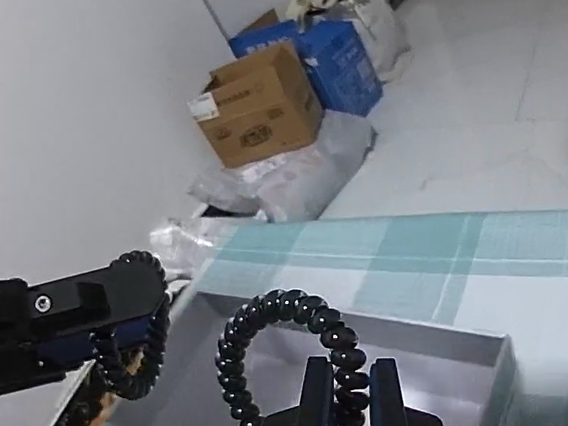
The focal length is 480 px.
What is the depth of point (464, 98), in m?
1.288
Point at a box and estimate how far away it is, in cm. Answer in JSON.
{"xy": [260, 108], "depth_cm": 108.3}
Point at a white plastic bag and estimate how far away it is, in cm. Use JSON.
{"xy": [294, 185], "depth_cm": 107.5}
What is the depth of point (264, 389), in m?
0.276
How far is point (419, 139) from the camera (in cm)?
121.8
